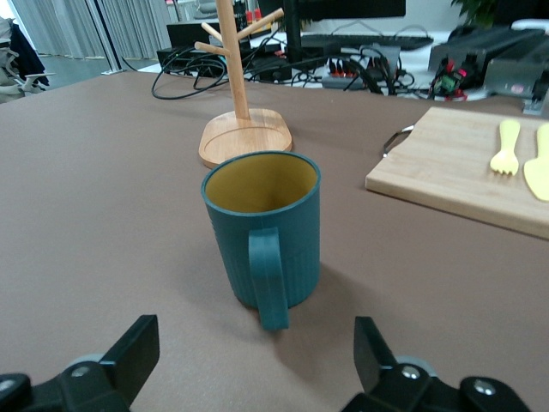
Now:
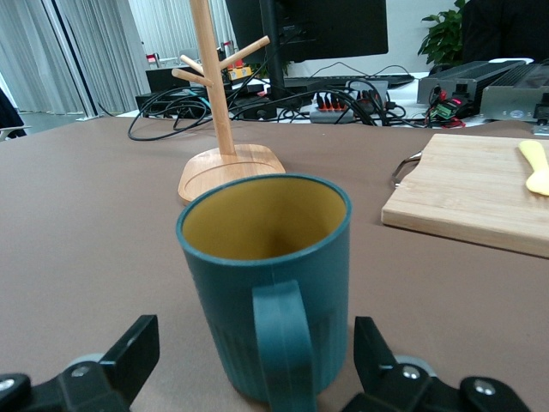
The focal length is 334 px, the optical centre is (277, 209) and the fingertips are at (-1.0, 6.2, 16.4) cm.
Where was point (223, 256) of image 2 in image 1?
[231, 209]
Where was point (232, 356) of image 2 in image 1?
[236, 276]
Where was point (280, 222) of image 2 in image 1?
[275, 187]
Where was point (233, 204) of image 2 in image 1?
[241, 172]
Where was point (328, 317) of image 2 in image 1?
[300, 253]
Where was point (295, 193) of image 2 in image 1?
[286, 166]
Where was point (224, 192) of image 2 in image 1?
[234, 164]
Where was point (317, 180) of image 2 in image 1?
[302, 158]
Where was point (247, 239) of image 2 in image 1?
[249, 198]
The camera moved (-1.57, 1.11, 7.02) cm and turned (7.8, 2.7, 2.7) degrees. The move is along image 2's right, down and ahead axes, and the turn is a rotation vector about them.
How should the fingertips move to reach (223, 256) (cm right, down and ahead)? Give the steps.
Same point in image 1: (231, 209)
Lens distortion: small
With the camera's turn undone = (231, 209) rotated by (-7.8, -2.7, -2.7) degrees = (215, 258)
Parallax in x = 215 - 223 = -8 px, too small to triangulate
Estimated depth ≈ 19.0 cm
Right of the camera = (x - centre x) * depth / focal length = (223 - 277) * 19.0 / 334 = -3.1 cm
Down from the camera = (y - centre y) * depth / focal length = (256 - 209) * 19.0 / 334 = 2.7 cm
Offset = (right, down, depth) - fingertips = (-3.1, 2.7, 19.0) - (-1.0, 6.2, 16.4) = (-2.1, -3.5, 2.6) cm
Would the fingertips close on that exact spot? no
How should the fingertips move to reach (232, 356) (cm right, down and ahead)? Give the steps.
Same point in image 1: (236, 276)
Lens distortion: small
With the camera's turn undone = (236, 276) rotated by (-7.8, -2.7, -2.7) degrees = (222, 328)
Parallax in y = 328 - 356 = -28 px
Pixels from centre = 328 - 209 = 119 px
Depth = (focal length * move down - pixels from centre * move ahead) / parallax = (334 * 1.11 - 119 * 7.02) / (-28) = (370.74 - 835.38) / (-28) = -464.64 / (-28) = 16.6 cm
Right of the camera = (x - centre x) * depth / focal length = (232 - 277) * 16.6 / 334 = -2.2 cm
Down from the camera = (y - centre y) * depth / focal length = (356 - 209) * 16.6 / 334 = 7.3 cm
Offset = (right, down, depth) - fingertips = (-2.2, 7.3, 16.6) - (-1.0, 6.2, 16.4) = (-1.2, 1.1, 0.2) cm
Would the fingertips close on that exact spot? maybe
